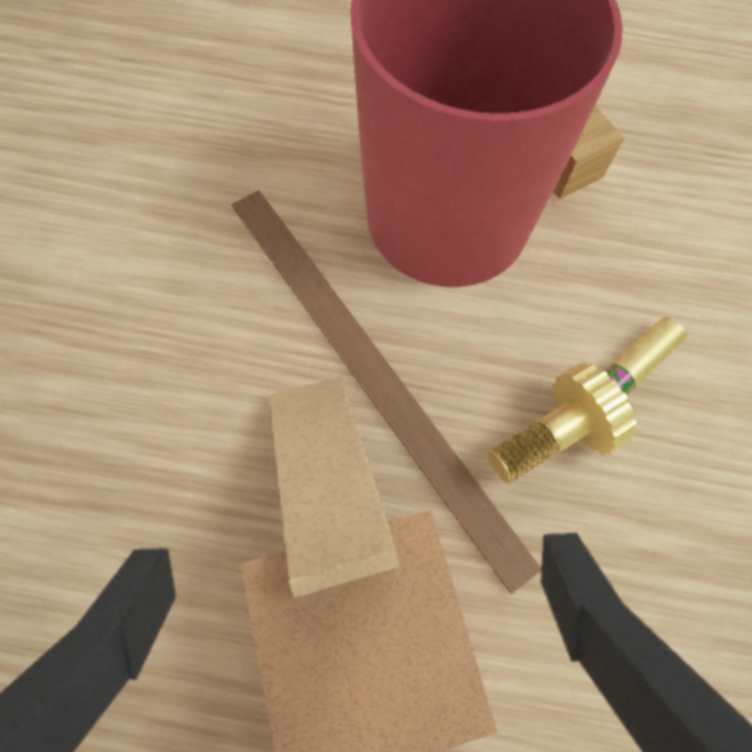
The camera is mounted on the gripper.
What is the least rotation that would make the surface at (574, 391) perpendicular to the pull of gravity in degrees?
89
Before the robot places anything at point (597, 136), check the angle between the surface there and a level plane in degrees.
0
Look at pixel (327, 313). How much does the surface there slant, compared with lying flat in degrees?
0
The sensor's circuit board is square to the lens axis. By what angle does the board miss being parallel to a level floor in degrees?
20
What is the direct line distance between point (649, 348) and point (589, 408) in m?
0.063
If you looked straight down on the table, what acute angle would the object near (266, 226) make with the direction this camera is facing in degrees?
35
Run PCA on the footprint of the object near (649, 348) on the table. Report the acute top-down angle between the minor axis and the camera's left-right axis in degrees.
49
